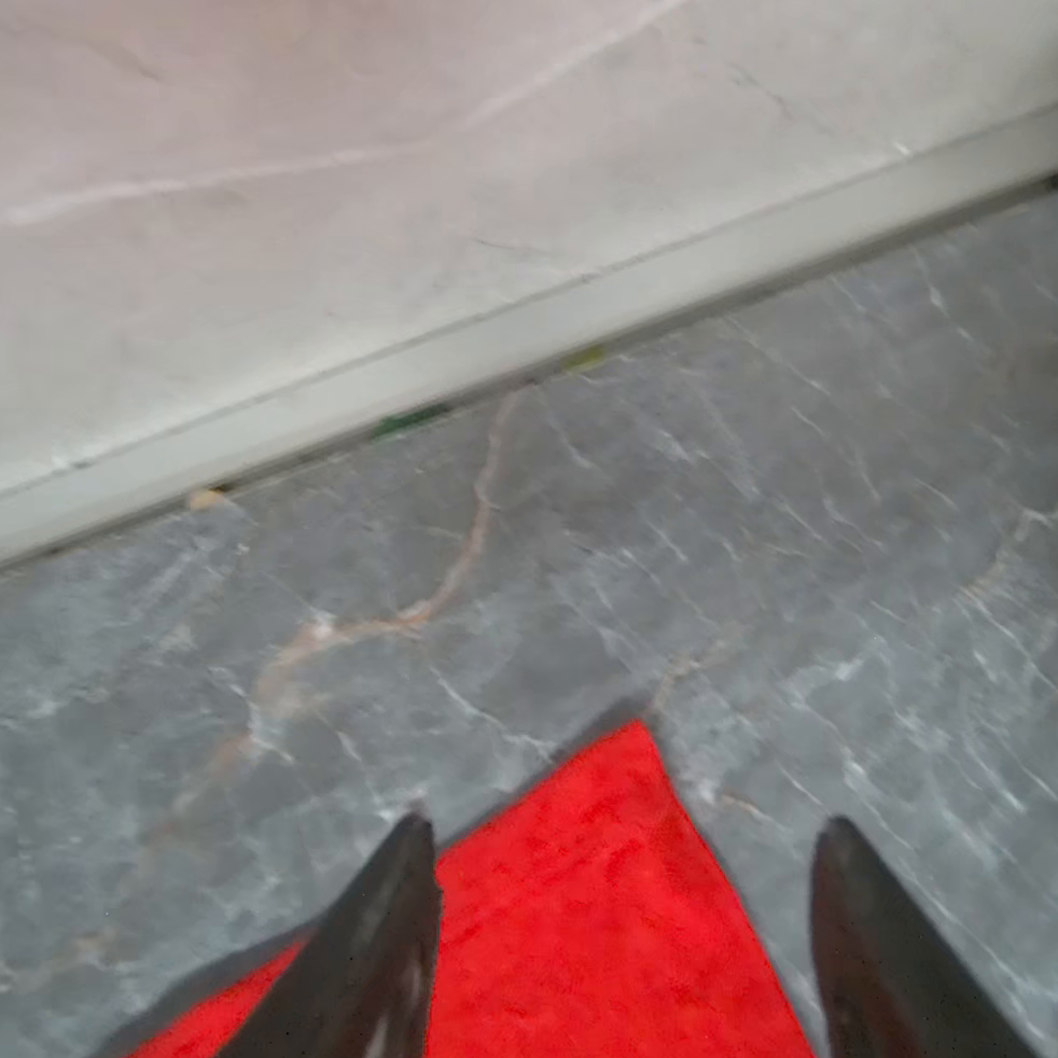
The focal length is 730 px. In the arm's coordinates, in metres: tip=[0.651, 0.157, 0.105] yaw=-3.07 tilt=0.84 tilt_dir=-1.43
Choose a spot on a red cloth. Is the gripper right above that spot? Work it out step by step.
Red cloth: pixel (603, 975)
Going straight down, the gripper lands at: (650, 799)
Gap right in the image ≈ -0.010 m
Gap up in the image ≈ -0.033 m
Image right, in the arm's axes = (cos(yaw), sin(yaw)) = (cos(-3.07), sin(-3.07)) = (-0.997, -0.072)
Image up, in the arm's axes = (-sin(yaw), cos(yaw)) = (0.072, -0.997)
Move = gap right × image right + gap up × image up = -0.010 × (-0.997, -0.072) + (-0.033) × (0.072, -0.997) = (0.008, 0.034) m
New position = tip + move = (0.651, 0.157) + (0.008, 0.034) = (0.659, 0.191) m
Distance to move = √(0.008² + 0.034²) = 0.035 m
Lined up (within 0.02 m)? 0.035 ≥ 0.02, so no
